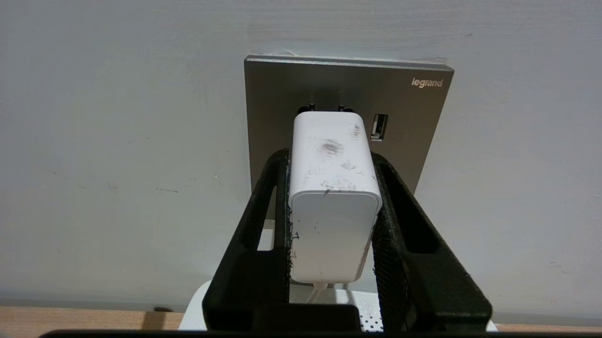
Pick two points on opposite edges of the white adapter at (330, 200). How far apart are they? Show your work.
Real span ~ 2.9 cm
Endpoints: (288, 200), (382, 200)
Apparent span = 382 - 288 = 94 px
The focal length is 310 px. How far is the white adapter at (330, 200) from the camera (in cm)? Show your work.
Depth = focal length * real span / apparent span = 310 * 2.9 / 94 = 9.6 cm
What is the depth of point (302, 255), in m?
0.11
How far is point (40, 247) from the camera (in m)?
0.20
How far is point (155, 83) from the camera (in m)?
0.14
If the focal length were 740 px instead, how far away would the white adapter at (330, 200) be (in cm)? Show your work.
Depth = focal length * real span / apparent span = 740 * 2.9 / 94 = 22.8 cm
